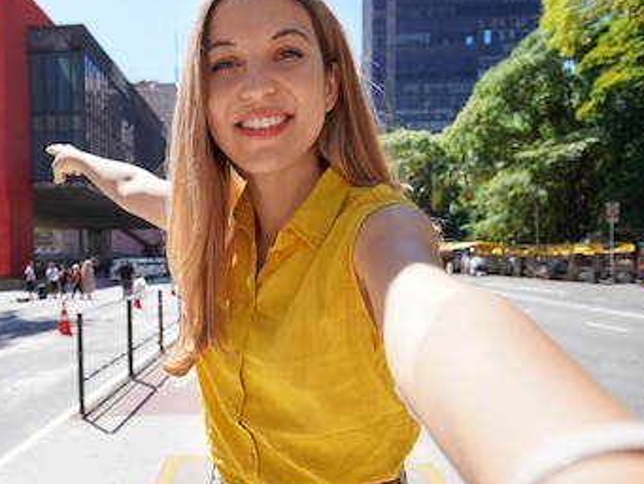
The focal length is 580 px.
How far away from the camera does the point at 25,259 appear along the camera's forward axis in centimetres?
3255

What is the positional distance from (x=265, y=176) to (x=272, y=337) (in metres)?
0.45

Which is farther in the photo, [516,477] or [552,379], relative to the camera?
[552,379]

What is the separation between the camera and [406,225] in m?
1.18

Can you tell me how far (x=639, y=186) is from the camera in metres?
35.1

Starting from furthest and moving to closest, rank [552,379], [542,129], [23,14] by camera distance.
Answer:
[542,129]
[23,14]
[552,379]

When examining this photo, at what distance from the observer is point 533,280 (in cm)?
3750

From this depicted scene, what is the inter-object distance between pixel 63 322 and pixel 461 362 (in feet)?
46.6

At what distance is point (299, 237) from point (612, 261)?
34446 millimetres

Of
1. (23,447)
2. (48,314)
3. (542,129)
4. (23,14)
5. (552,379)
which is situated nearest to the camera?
(552,379)

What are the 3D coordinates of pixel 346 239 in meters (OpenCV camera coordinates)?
(0.04, 0.00, 1.18)

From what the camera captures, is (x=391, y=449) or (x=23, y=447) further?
(x=23, y=447)

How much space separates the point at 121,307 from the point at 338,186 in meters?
20.5

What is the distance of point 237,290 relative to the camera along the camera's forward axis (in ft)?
4.62

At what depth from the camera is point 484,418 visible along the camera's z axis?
0.70m

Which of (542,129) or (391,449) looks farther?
(542,129)

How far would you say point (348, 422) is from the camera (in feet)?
4.02

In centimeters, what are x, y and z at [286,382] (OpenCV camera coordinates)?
(-8, 30, 120)

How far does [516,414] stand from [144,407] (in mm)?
6390

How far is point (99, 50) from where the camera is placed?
39.0 meters

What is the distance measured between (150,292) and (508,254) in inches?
1000

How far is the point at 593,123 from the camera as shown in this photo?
37.8 meters

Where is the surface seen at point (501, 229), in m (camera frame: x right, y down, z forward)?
(11.97, -0.67, 42.26)
